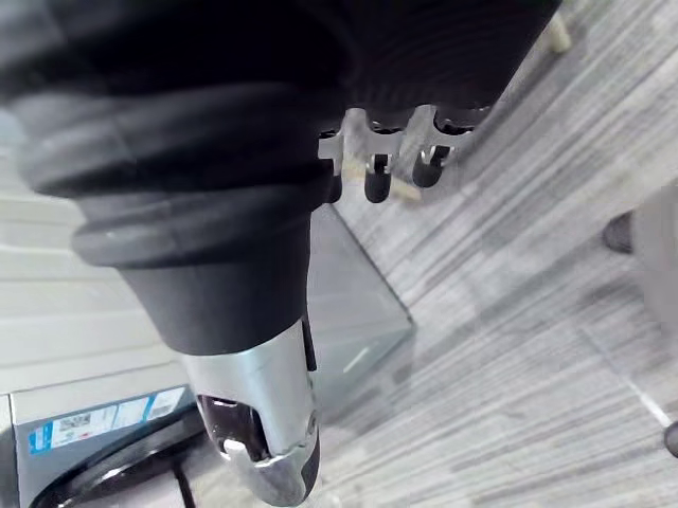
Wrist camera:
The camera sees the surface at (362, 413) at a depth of 34.1 in.
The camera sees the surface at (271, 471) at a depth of 3.5 in.
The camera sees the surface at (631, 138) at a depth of 19.1 in.
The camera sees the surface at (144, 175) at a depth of 1.9 in.
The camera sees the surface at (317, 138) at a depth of 2.8 in.
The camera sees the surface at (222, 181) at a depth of 2.0 in.
